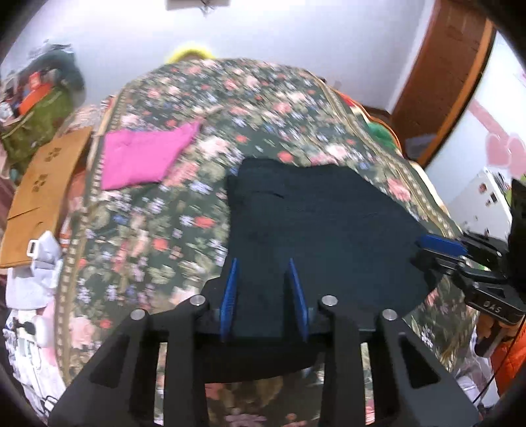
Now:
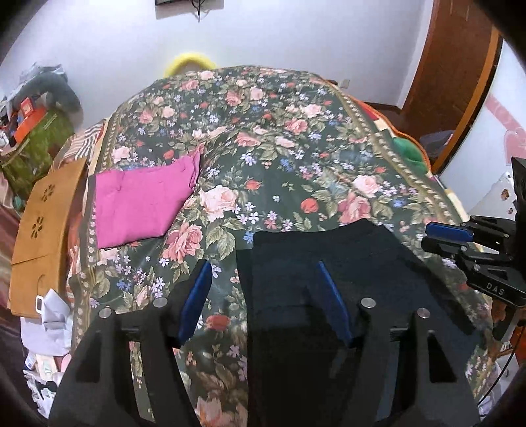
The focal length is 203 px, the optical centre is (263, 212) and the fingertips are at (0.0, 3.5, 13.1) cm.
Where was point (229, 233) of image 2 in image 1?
[221, 166]
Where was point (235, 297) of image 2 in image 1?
[222, 207]
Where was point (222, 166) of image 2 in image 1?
[218, 126]
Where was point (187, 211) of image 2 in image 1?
[187, 153]
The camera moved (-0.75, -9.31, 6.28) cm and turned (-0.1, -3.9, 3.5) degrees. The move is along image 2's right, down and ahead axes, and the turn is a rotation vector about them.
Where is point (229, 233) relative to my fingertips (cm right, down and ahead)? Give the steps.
Match in image 1: (221, 166)
Lens distortion: small
Corrected for the turn = (221, 166) rotated by (0.1, 3.9, -3.5) degrees = (233, 168)
Shift in y = 168 - 233 = -65 px
Pixels from centre = 168 - 212 = -44 px
Depth = (focal length × move down - pixels from centre × move ahead) / shift = (203 × (-9.31) - (-44) × 6.28) / (-65) = (-1889.93 - (-276.32)) / (-65) = -1613.61 / (-65) = 24.8 cm
Right of the camera = (x - centre x) × depth / focal length = (229 - 263) × 24.8 / 203 = -4.2 cm
Down from the camera = (y - centre y) × depth / focal length = (233 - 212) × 24.8 / 203 = 2.6 cm
Offset = (right, down, depth) - fingertips = (-4.2, 2.6, 24.8) - (0.0, 3.5, 13.1) = (-4.2, -0.9, 11.7) cm
Is that point where the fingertips would close? no
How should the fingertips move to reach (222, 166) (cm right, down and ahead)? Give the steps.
Match in image 1: (218, 126)
Lens distortion: too large to triangulate
Estimated depth ≈ 31.1 cm
Right of the camera ≈ -6.6 cm
Down from the camera ≈ -7.3 cm
Offset = (right, down, depth) - fingertips = (-6.6, -7.3, 31.1) - (0.0, 3.5, 13.1) = (-6.6, -10.8, 18.0) cm
Is that point where the fingertips would close? no
